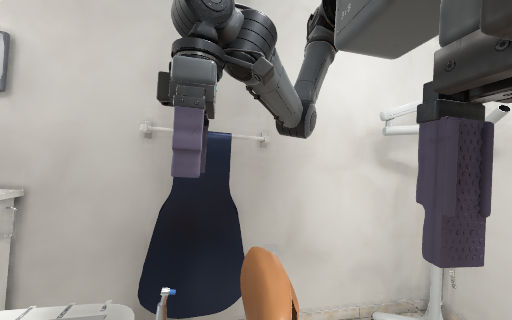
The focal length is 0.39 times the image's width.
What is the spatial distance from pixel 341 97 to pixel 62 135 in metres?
1.771

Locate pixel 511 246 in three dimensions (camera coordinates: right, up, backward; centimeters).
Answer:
(159.4, -54.0, -130.9)

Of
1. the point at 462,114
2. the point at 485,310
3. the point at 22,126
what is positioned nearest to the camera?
the point at 462,114

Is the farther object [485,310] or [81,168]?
[485,310]

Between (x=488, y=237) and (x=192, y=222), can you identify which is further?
(x=488, y=237)

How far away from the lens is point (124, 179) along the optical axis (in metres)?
1.218

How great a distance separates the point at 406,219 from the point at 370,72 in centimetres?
120.0

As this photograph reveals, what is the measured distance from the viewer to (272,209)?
4.678 ft

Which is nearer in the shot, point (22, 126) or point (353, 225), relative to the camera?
point (22, 126)

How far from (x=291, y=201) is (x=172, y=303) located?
930 mm

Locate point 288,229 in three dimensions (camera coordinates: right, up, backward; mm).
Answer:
(225, -481, -1452)

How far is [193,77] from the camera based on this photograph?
23.3 cm

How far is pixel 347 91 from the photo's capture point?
1565mm

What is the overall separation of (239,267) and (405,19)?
132.4cm

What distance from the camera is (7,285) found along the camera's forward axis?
1090mm

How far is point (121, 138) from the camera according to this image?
1215 mm

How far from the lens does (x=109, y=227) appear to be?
1199 mm

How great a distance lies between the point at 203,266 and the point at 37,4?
169.8 centimetres

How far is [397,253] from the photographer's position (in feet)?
5.464

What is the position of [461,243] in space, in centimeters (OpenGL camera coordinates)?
(10.2, -4.1, -10.4)

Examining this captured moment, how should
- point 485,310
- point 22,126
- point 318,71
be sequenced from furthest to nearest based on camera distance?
point 485,310 → point 22,126 → point 318,71

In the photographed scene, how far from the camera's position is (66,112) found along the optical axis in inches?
45.41

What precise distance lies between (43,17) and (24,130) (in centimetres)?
61.8
